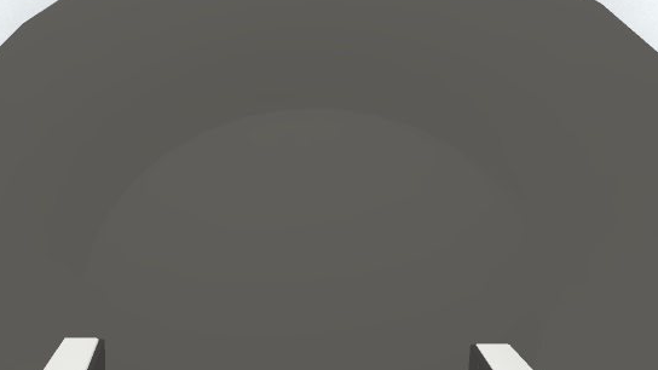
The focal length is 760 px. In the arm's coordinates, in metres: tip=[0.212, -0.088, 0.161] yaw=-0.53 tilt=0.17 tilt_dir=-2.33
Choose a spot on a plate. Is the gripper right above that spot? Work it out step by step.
Plate: at (324, 190)
Spot straight below the gripper: (282, 198)
Gap right in the image ≈ 0.013 m
Gap up in the image ≈ 0.004 m
Image right, in the arm's axes = (cos(yaw), sin(yaw)) = (cos(-0.53), sin(-0.53)) = (0.863, -0.506)
Image up, in the arm's axes = (-sin(yaw), cos(yaw)) = (0.506, 0.863)
Move = gap right × image right + gap up × image up = 0.013 × (0.863, -0.506) + 0.004 × (0.506, 0.863) = (0.013, -0.003) m
Goal = tip + move = (0.212, -0.088) + (0.013, -0.003) = (0.225, -0.091) m
Distance to move = √(0.013² + (-0.003)²) = 0.013 m
Lined up (within 0.02 m)? 0.013 < 0.02, so yes
